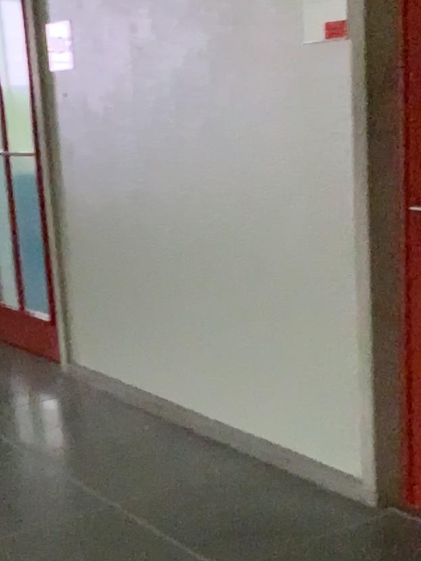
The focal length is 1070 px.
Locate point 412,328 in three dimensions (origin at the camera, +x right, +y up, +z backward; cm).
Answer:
(62, -15, -328)

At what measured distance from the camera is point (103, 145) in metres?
4.76

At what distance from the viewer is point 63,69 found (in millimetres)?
5010

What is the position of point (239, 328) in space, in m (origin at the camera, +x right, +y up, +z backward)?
(0.11, -0.18, -4.08)

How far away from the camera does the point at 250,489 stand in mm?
3742

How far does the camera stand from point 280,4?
3.59 m

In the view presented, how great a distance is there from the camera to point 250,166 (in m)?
3.88

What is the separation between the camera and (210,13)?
394cm

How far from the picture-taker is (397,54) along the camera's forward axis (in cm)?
319

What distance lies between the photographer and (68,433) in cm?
444

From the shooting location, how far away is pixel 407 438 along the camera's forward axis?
3.36m
